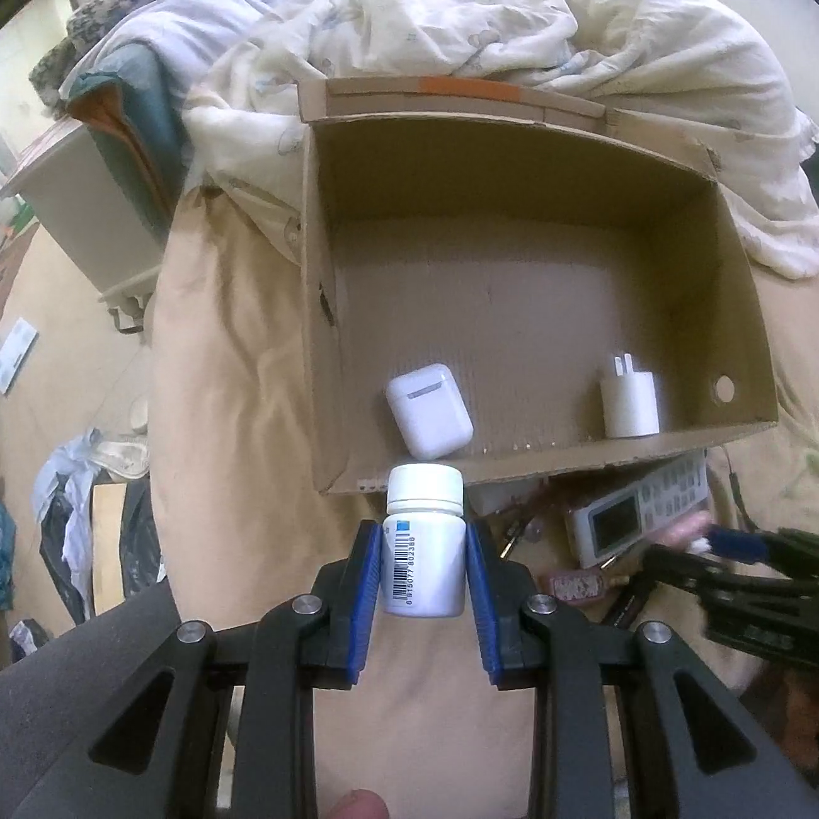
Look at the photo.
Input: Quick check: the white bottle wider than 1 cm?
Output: yes
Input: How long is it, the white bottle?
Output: 4.6 cm
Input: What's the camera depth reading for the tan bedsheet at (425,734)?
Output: 18.3 cm
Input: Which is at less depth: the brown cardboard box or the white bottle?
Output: the white bottle
